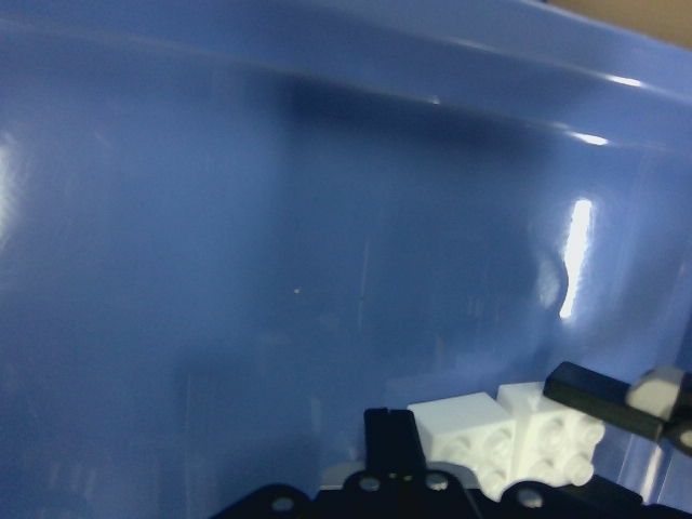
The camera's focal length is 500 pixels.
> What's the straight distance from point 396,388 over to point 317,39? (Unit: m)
0.112 meters.
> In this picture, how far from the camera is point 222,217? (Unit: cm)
13.7 centimeters.
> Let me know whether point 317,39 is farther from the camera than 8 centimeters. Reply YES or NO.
YES.
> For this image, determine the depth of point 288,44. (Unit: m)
0.121 meters.
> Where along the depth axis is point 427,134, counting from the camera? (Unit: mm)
152 millimeters.
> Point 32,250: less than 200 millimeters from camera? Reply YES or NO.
YES.
